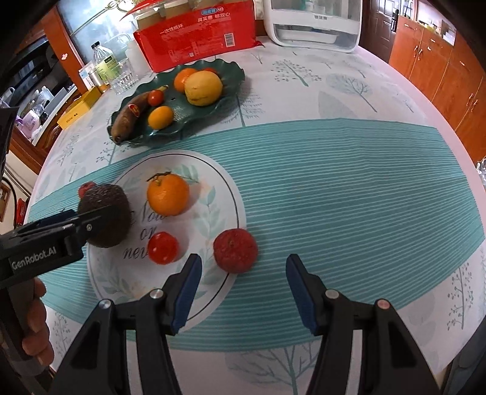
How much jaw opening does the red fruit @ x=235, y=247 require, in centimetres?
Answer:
3.2 cm.
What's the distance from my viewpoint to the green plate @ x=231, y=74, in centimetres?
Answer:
24.8 cm.
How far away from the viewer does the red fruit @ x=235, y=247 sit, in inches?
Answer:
5.0 in.
